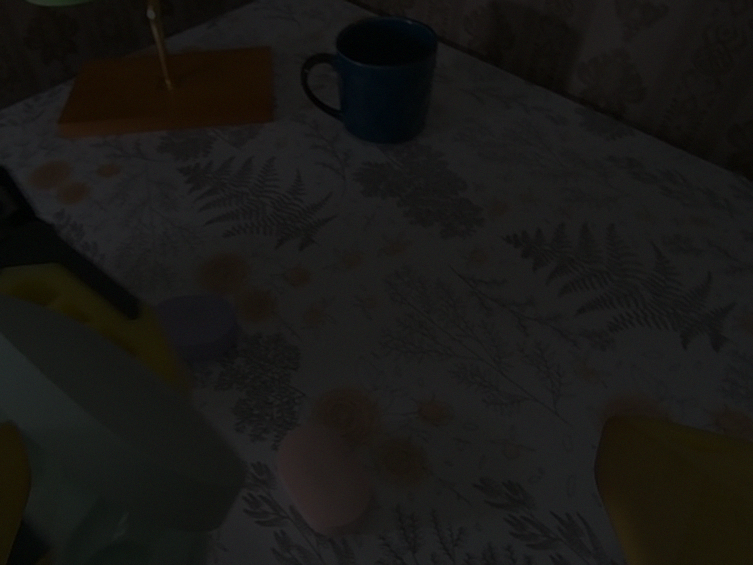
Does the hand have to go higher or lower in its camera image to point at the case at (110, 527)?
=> down
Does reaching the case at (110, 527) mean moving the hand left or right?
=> left
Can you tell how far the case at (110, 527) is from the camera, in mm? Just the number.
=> 102
